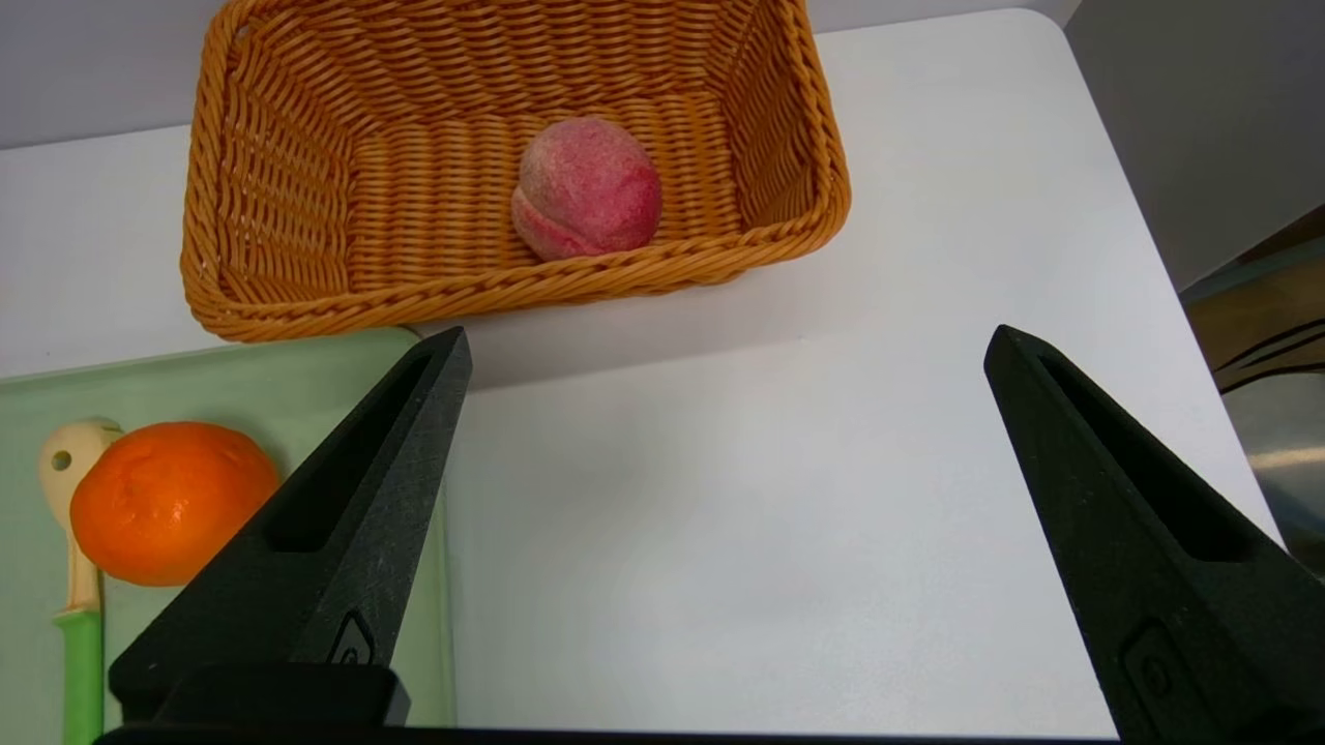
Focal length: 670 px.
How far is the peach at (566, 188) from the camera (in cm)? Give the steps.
Real size ≈ 7.2 cm
Edges: (512, 195), (658, 177)
Size in pixels = √((658 - 512)² + (195 - 177)²) = 147 px
Depth = focal length × real size / size in pixels = 670 × 7.2 / 147 = 32.8 cm
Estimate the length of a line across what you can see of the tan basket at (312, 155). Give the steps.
Real size ≈ 30.0 cm
Edges: (188, 171), (849, 171)
Size in pixels = 849 - 188 = 661 px
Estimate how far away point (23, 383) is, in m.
0.361
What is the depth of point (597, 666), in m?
0.316
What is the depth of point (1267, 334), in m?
1.125
